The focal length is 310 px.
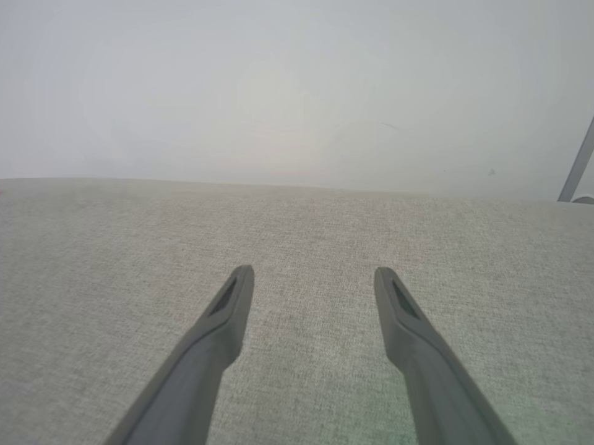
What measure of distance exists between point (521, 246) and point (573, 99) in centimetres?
28.1

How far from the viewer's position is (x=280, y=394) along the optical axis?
0.443 feet

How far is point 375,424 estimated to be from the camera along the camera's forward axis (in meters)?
0.122

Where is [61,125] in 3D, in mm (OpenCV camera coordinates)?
(-442, -182, 577)

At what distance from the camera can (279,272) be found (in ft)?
0.656

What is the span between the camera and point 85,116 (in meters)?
0.551

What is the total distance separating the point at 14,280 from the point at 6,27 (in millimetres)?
528

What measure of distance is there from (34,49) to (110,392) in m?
0.622

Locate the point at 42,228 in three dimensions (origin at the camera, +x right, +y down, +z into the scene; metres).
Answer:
(-0.232, 0.006, 0.282)

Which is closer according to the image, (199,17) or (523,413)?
(523,413)

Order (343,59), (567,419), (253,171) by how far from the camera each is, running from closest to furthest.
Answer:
(567,419)
(343,59)
(253,171)

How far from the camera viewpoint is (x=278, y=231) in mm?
240

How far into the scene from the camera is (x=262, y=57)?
1.364 feet

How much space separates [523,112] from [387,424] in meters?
0.416

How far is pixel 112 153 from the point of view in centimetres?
58.3

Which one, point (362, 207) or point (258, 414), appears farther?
point (362, 207)

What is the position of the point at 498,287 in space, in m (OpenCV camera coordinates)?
(0.119, 0.039, 0.175)

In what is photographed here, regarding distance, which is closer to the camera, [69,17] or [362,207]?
[362,207]

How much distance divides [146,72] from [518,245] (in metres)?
0.532

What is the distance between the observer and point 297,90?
43.0 cm

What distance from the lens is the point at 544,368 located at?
0.436 feet

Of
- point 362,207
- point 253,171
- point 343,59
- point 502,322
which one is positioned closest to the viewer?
point 502,322

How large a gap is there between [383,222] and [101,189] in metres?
0.316
